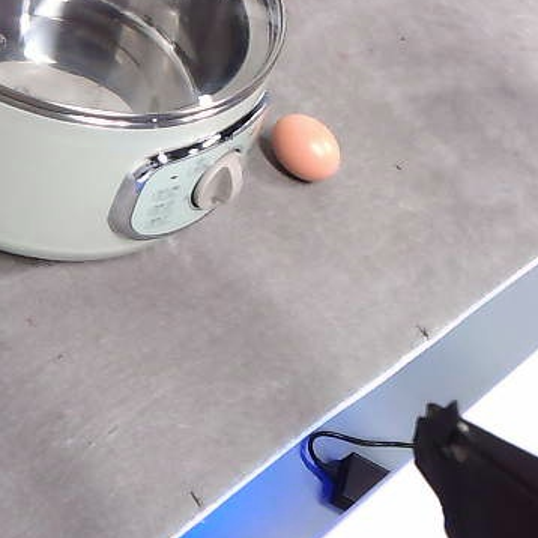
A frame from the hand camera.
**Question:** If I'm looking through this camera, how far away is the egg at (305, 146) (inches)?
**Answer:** Roughly 20.8 inches

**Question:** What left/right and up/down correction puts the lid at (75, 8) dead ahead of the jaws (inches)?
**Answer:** Left: 3.1 inches, up: 3.5 inches

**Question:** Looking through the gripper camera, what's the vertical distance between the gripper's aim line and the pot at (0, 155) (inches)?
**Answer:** Up: 0.7 inches

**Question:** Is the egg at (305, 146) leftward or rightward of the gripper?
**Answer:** Right

